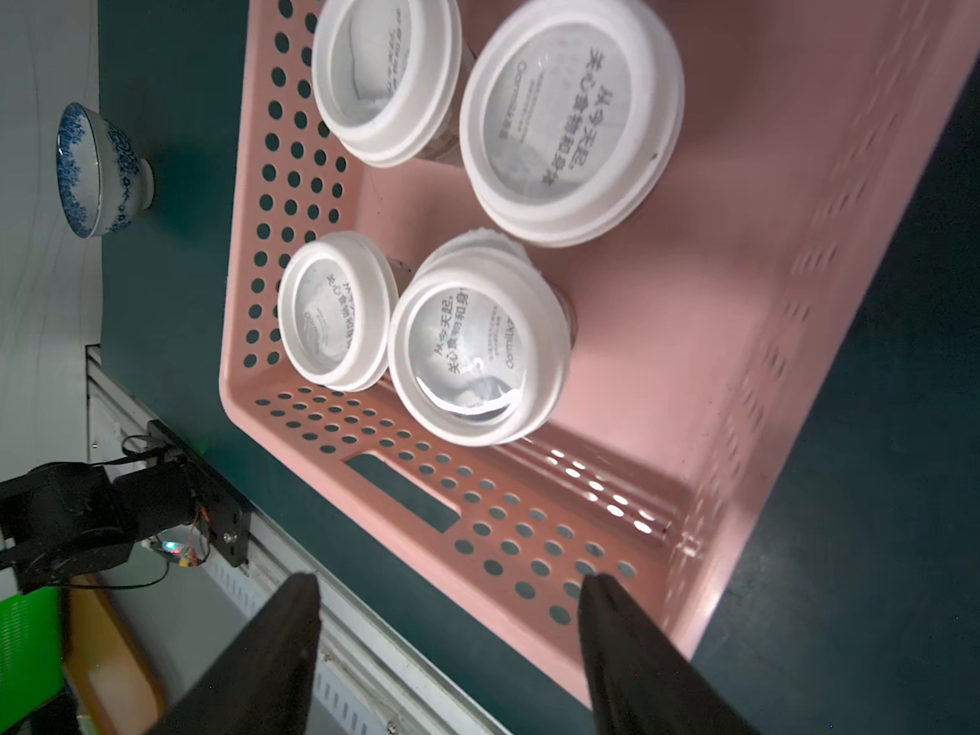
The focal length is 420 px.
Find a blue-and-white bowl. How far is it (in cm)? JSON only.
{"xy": [104, 177], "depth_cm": 38.4}
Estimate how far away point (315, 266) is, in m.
0.203
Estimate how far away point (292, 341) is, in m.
0.209
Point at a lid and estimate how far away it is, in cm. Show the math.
Pixel: (572, 107)
Edge pixels: (461, 120), (680, 120)
Size in the image = 680 - 461 = 219 px
Real size ≈ 6.8 cm
Depth = focal length * real size / size in the image = 420 * 6.8 / 219 = 13.0 cm
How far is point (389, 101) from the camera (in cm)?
16.5
